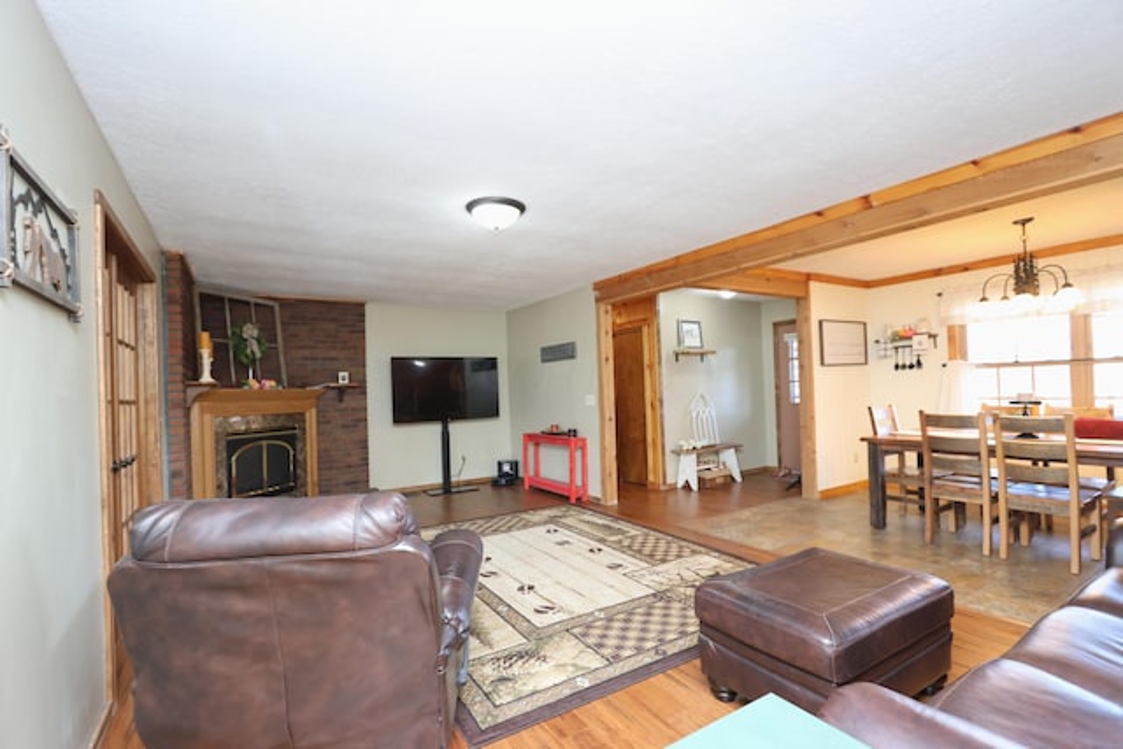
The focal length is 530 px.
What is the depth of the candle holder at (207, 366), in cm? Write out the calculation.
Edges: (204, 349), (207, 384)
Physical size ≈ 28.3 cm
Apparent size = √((207 - 204)² + (384 - 349)²) = 35 px
Distance = focal length × physical size / apparent size = 530 × 28.3 / 35 = 428.5 cm
